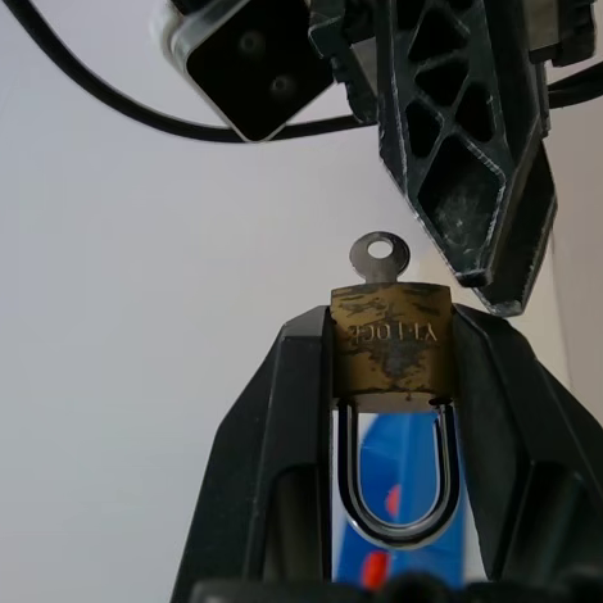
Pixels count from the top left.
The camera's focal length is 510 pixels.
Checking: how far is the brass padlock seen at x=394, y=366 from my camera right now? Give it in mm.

88

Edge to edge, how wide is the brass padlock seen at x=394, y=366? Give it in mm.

21

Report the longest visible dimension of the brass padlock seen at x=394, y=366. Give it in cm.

3.3

